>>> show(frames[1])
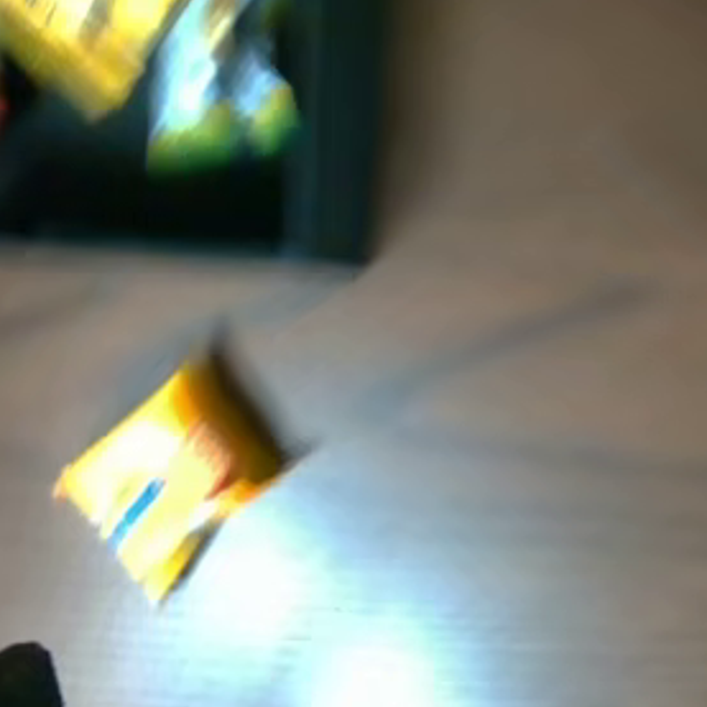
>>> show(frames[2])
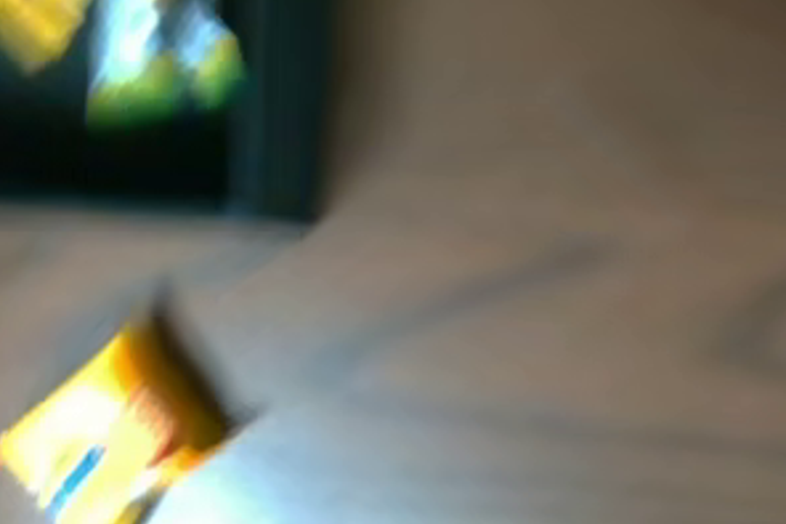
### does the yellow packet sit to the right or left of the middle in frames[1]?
left

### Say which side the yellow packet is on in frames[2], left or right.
left

